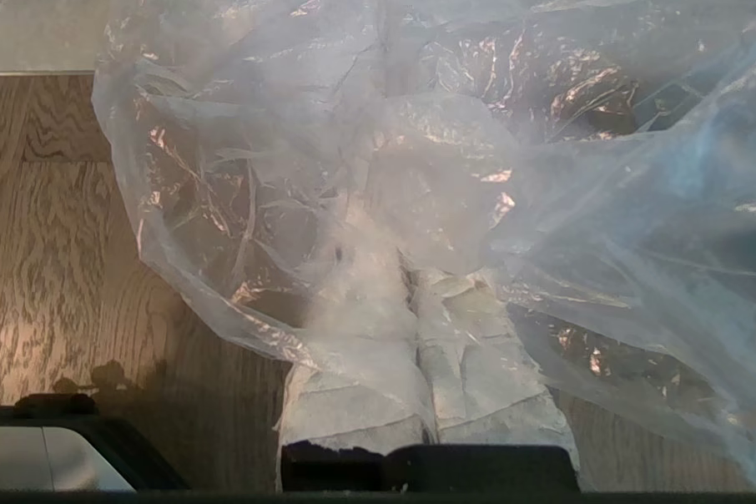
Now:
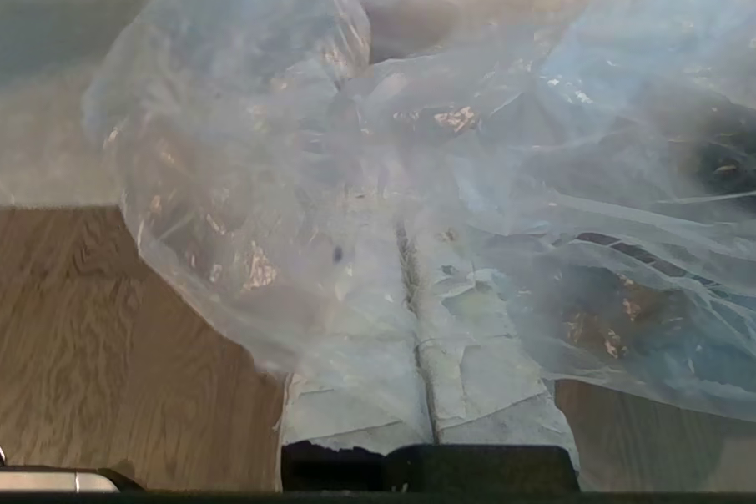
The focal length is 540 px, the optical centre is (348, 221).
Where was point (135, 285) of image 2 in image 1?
[103, 170]
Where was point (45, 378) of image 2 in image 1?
[16, 275]
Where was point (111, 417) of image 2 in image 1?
[92, 316]
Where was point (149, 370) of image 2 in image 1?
[128, 265]
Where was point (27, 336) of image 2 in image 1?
out of view
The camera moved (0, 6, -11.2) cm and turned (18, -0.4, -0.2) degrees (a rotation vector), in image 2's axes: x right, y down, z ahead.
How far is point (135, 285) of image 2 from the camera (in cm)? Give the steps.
Match in image 1: (103, 170)
Lens distortion: small
With the camera's turn undone = (103, 170) rotated by (-18, 0.4, 0.2) degrees = (103, 341)
Shift in y = 341 - 285 = 56 px
Pixels from centre = 341 - 221 = 120 px
Depth = (focal length * move down - pixels from centre * move ahead) / shift = (540 * 6 - 120 * (-11.2)) / 56 = (3240 - (-1344)) / 56 = 4584 / 56 = 81.9 cm
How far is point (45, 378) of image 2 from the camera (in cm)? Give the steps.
Match in image 1: (16, 275)
Lens distortion: small
With the camera's turn undone = (16, 275) rotated by (-18, 0.4, 0.2) degrees = (-8, 456)
Shift in y = 456 - 378 = 78 px
Pixels from centre = 456 - 221 = 235 px
Depth = (focal length * move down - pixels from centre * move ahead) / shift = (540 * 6 - 235 * (-11.2)) / 78 = (3240 - (-2632)) / 78 = 5872 / 78 = 75.3 cm
